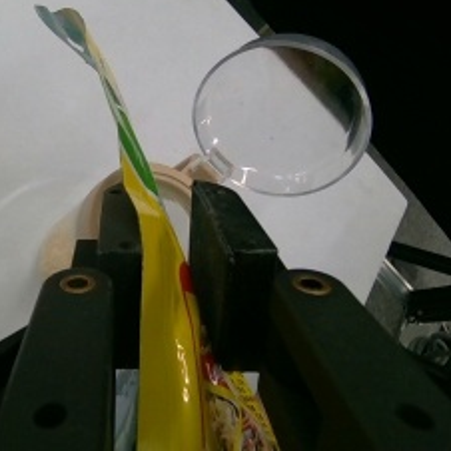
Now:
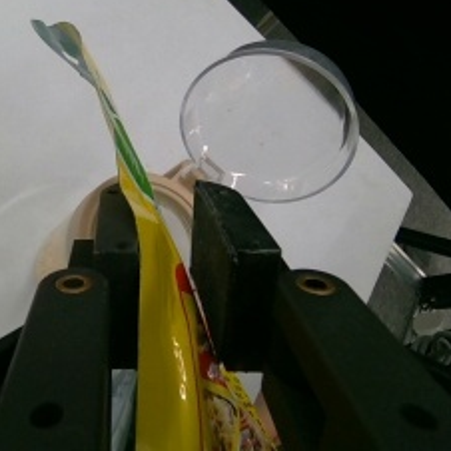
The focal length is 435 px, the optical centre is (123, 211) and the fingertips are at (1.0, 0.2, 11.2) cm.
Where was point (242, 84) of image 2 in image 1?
[254, 78]
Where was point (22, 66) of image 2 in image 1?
[28, 60]
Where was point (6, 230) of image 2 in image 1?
[10, 222]
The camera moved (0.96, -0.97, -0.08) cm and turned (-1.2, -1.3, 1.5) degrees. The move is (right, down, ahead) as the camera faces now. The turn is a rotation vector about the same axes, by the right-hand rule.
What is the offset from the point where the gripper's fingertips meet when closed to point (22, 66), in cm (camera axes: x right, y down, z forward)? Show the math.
Same point in image 1: (28, 60)
Lens distortion: small
With the camera's turn undone = (28, 60) rotated by (1.2, 1.3, -1.5) degrees = (34, 53)
Parallax in y = 53 - 66 = -13 px
Pixels from centre = 53 - 211 = -158 px
Depth = (focal length × move down - pixels from centre × move ahead) / parallax = (435 × (-0.97) - (-158) × (-0.08)) / (-13) = (-421.95 - 12.64) / (-13) = -434.59 / (-13) = 33.4 cm
Right of the camera = (x - centre x) × depth / focal length = (22 - 123) × 33.4 / 435 = -7.8 cm
Down from the camera = (y - centre y) × depth / focal length = (66 - 211) × 33.4 / 435 = -11.1 cm
Offset = (right, down, depth) - fingertips = (-7.8, -11.1, 33.4) - (1.0, 0.2, 11.2) = (-8.8, -11.3, 22.2) cm
Between the fingers? no
